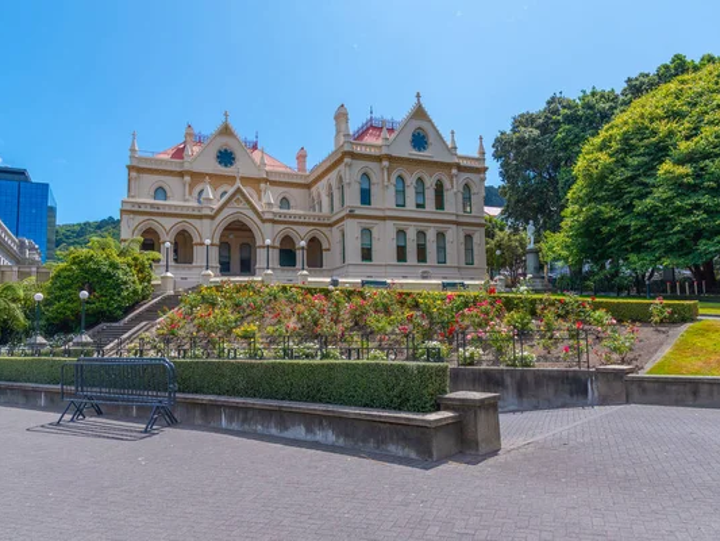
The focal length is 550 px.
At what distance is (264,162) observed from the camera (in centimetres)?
4762

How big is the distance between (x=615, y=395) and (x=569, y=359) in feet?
5.33

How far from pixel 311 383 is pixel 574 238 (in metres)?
26.0

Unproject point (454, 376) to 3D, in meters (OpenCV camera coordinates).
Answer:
(2.35, 2.63, 13.56)

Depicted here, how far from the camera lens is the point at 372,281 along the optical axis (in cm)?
3599

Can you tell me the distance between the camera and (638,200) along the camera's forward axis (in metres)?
28.0

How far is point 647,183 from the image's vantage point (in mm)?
28639

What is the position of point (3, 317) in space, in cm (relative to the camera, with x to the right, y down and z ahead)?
(-1631, 213, 2544)

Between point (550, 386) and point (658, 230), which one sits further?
point (658, 230)

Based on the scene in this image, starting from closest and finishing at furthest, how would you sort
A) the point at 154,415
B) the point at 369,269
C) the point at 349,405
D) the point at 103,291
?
the point at 349,405, the point at 154,415, the point at 103,291, the point at 369,269

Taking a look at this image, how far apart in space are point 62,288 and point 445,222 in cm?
2850

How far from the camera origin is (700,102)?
94.1 feet

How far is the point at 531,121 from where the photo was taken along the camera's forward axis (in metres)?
45.7

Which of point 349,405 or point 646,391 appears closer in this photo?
point 349,405

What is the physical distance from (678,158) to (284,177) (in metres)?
31.7

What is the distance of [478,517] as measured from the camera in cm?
541

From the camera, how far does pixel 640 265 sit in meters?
27.8

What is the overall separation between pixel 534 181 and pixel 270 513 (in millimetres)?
42185

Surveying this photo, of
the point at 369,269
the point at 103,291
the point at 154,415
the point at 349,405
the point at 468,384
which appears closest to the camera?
the point at 349,405

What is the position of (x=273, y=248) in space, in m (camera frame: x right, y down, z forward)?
(-6.68, -1.73, 42.56)

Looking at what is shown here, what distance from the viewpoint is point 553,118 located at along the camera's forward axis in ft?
139

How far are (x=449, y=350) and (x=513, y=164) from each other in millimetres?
33656

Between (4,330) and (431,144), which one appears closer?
(4,330)
